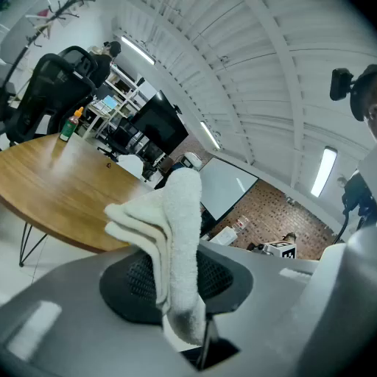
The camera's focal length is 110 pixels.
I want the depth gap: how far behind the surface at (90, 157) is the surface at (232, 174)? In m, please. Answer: 1.41
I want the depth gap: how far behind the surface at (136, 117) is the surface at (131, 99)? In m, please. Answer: 1.12
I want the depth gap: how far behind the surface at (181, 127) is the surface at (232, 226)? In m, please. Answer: 0.47
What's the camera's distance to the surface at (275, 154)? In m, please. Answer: 2.44
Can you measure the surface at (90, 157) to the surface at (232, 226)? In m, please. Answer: 2.98
